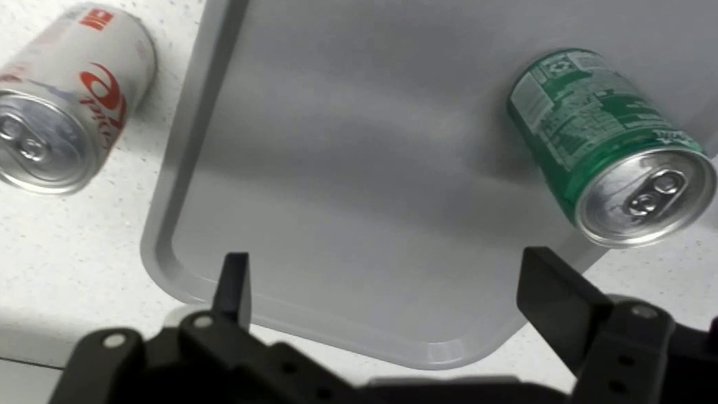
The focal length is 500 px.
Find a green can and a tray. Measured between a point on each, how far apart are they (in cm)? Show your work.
Green can: pixel (603, 130), depth ≈ 21.4 cm
Tray: pixel (355, 150), depth ≈ 32.3 cm
Gap across the image ≈ 9.2 cm
Depth gap = 32.3 − 21.4 = 10.9 cm
Straight-line distance = √(gap across the image² + depth gap²) = √(9.2² + 10.9²) = 14.3 cm
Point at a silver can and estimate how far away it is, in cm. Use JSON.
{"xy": [66, 96], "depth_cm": 20.4}
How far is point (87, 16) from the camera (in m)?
0.253
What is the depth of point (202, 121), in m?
0.309
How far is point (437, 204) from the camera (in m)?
0.347
